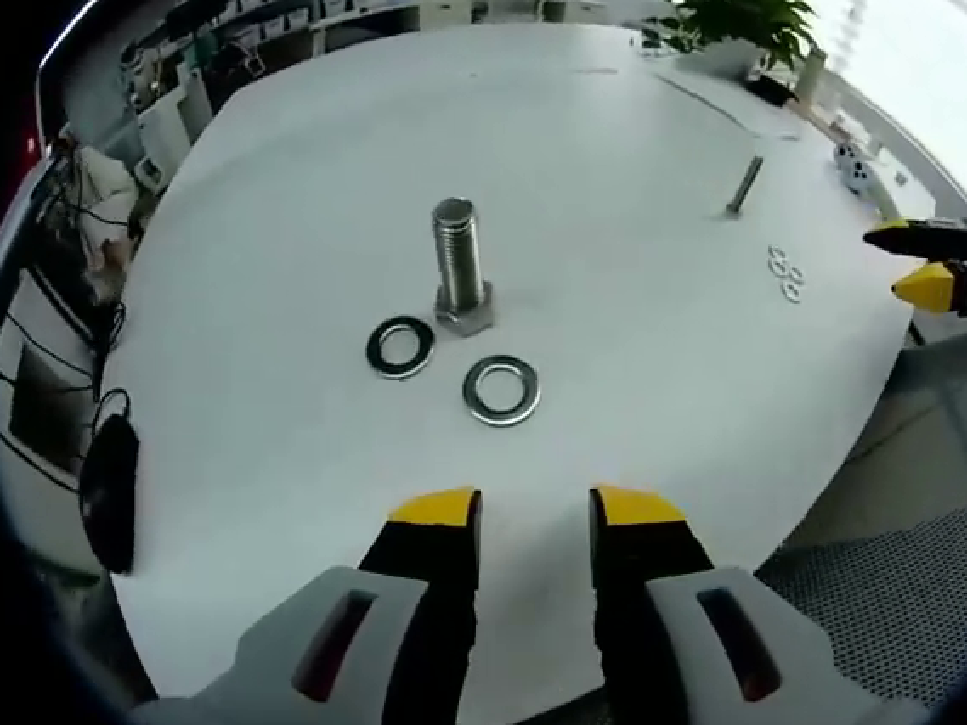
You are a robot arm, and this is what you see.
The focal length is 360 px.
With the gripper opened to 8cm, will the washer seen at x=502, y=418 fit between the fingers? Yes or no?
yes
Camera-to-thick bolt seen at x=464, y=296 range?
17.3cm
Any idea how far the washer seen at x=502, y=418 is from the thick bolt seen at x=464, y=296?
6.1cm
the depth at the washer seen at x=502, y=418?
16.5cm
